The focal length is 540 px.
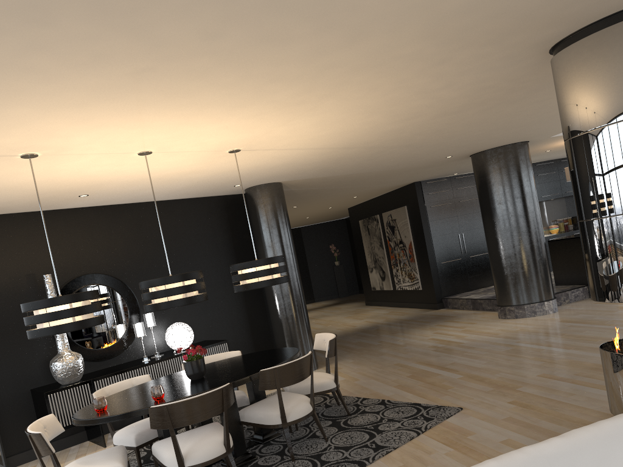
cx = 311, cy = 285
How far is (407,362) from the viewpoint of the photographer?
280 inches

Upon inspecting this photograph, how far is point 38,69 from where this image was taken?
101 inches

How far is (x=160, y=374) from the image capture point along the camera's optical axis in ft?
20.7

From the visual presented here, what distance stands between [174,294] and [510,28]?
302 cm

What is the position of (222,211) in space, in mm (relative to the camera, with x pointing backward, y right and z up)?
(-7766, -1280, 1056)

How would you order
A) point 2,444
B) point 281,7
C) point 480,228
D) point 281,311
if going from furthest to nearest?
point 480,228
point 281,311
point 2,444
point 281,7

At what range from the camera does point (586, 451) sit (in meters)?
1.85

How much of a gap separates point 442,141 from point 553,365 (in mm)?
3092

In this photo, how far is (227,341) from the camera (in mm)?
6936

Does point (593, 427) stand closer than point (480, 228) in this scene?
Yes

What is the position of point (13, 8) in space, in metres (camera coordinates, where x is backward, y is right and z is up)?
(-2.01, -1.12, 1.04)

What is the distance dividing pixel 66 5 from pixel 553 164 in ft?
40.2

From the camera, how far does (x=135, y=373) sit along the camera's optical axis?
613cm

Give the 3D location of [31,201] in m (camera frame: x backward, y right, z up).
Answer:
(-5.60, -2.92, 0.87)

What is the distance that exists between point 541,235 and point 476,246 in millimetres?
3182

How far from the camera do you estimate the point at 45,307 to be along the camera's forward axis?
3.73 metres

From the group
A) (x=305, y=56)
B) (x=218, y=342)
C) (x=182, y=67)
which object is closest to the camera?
(x=182, y=67)

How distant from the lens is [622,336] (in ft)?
13.2

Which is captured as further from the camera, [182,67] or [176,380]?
[176,380]

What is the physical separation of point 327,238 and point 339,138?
13620 millimetres

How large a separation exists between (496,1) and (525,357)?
14.3ft

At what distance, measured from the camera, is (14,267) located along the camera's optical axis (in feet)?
19.6

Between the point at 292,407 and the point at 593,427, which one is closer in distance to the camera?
the point at 593,427
